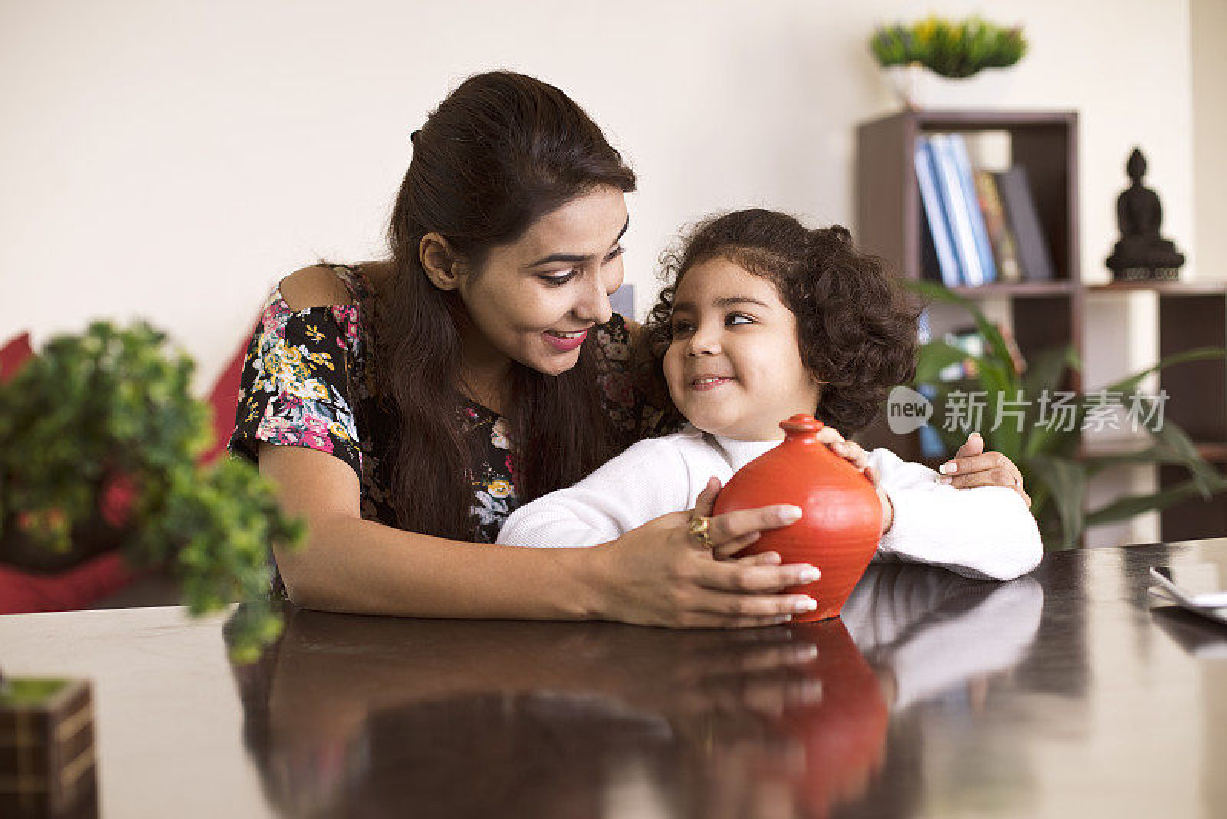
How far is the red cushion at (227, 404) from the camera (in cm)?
311.4
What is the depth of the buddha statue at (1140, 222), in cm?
371.1
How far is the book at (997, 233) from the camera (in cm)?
360.9
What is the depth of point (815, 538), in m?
1.123
